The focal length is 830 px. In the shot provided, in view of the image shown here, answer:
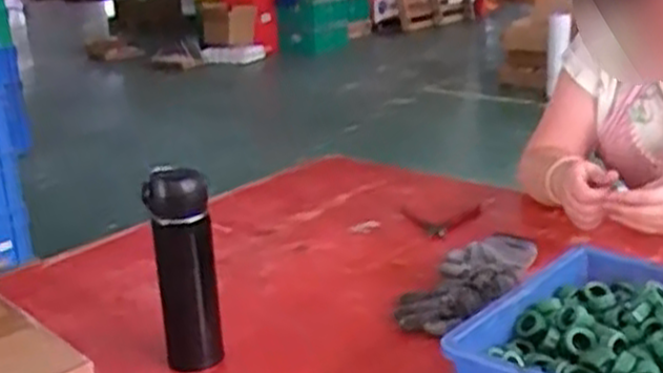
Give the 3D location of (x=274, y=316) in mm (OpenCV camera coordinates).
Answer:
(-67, 154, 983)

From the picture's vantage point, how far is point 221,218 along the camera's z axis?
4.194 ft

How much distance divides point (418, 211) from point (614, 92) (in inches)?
15.06

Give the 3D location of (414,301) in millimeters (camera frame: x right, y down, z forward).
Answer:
(98, 136, 982)

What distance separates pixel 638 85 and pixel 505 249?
0.396m

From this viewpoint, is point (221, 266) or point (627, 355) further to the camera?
point (221, 266)

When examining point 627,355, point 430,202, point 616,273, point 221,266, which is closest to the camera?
point 627,355

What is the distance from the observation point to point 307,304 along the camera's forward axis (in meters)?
1.026

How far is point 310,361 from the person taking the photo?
88.1 centimetres

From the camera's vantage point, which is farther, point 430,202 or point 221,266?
point 430,202

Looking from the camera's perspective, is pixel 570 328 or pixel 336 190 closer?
pixel 570 328

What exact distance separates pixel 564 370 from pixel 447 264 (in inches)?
11.81

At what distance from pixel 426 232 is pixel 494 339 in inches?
16.20

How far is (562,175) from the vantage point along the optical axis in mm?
1154

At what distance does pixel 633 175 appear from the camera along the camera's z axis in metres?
1.249

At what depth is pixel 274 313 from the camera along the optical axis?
99.2cm

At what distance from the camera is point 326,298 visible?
1.042 m

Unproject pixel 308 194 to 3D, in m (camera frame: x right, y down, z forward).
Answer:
(-0.039, 0.014, 1.403)

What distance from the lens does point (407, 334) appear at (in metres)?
0.937

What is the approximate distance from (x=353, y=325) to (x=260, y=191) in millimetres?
525

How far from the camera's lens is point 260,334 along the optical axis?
37.09 inches

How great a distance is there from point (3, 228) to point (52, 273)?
5.241 feet

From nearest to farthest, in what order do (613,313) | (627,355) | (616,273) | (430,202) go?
(627,355) < (613,313) < (616,273) < (430,202)
